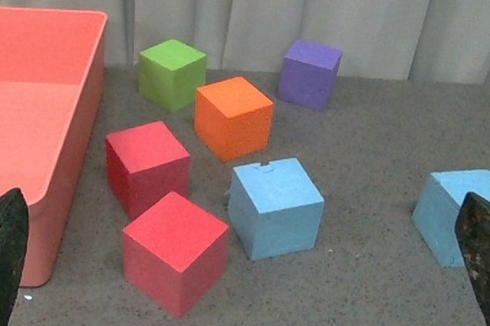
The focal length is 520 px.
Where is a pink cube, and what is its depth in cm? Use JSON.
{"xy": [175, 245], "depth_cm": 38.0}
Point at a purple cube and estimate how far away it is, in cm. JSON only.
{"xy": [310, 63], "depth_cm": 62.6}
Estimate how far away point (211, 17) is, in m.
0.71
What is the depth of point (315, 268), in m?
0.44
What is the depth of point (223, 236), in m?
0.40
